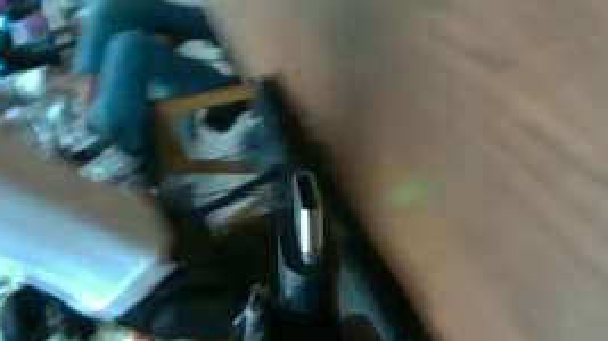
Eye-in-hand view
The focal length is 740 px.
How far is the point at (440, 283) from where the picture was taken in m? about 0.431 metres
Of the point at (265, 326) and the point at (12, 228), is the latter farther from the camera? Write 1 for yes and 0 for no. 1
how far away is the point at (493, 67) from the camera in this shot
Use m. about 0.328 metres
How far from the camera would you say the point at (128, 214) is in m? about 0.422 metres
